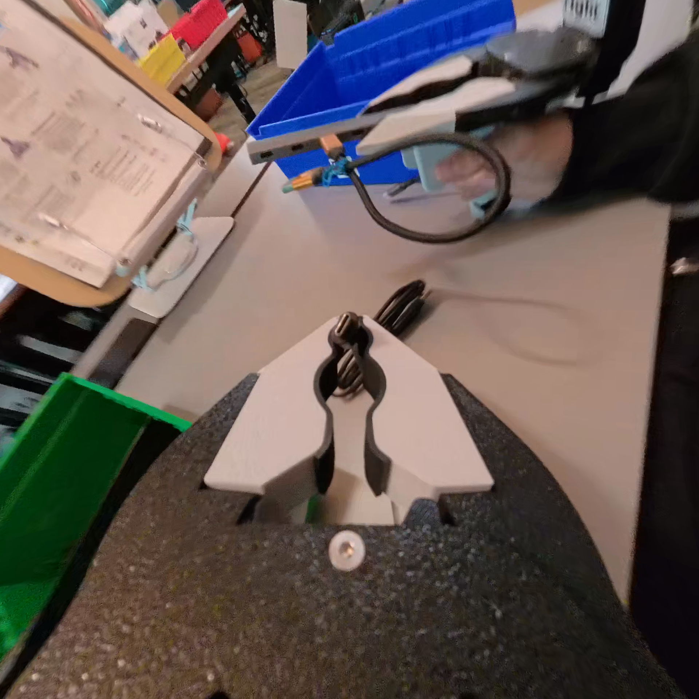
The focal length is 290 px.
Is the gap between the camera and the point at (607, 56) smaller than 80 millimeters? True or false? False.
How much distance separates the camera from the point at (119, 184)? About 391 millimeters.
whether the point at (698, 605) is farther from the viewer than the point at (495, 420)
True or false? True.
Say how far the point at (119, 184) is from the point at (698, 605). About 645 millimeters.
